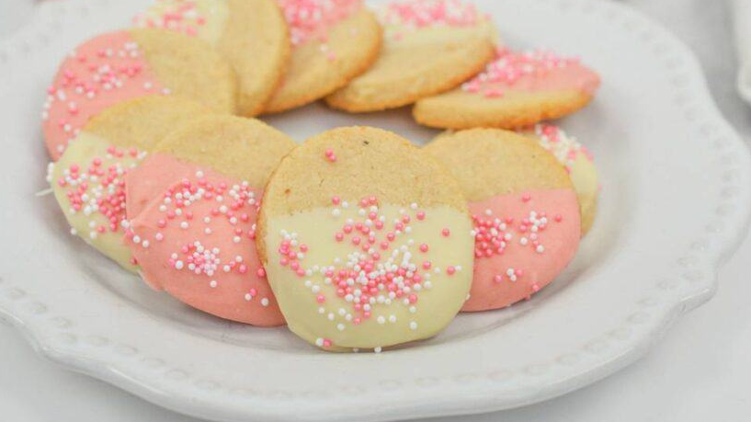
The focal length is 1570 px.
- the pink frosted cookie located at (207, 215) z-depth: 412 millimetres
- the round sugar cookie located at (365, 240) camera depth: 400 millimetres
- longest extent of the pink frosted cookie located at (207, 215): 51 millimetres
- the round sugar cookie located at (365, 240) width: 57 millimetres
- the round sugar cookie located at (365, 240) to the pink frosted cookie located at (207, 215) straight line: 43 millimetres
